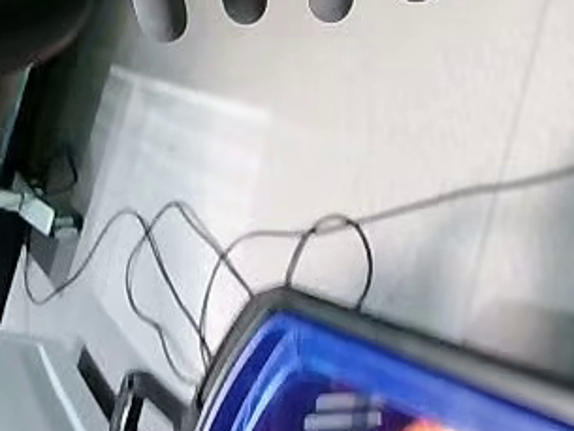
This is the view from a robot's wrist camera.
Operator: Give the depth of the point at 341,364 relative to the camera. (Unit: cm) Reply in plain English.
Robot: From the viewpoint of this photo, the point at 341,364 is 30.1 centimeters away.
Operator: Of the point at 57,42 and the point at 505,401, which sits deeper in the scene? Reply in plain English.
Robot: Between the point at 57,42 and the point at 505,401, the one lying at greater depth is the point at 505,401.
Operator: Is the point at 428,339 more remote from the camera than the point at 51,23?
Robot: Yes.
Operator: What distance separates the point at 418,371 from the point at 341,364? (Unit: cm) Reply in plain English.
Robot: The direct distance between the point at 418,371 and the point at 341,364 works out to 4.5 centimeters.
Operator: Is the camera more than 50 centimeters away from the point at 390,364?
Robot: No.
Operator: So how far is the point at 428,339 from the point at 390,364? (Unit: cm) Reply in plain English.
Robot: The point at 390,364 lies at a distance from the point at 428,339 of about 2.1 centimeters.
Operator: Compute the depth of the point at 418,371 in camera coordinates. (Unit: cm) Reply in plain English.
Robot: The camera sees the point at 418,371 at a depth of 26.9 centimeters.
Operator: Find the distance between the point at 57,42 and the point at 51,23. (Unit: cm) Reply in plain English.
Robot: In the real scene, the point at 57,42 and the point at 51,23 are separated by 0.3 centimeters, point to point.
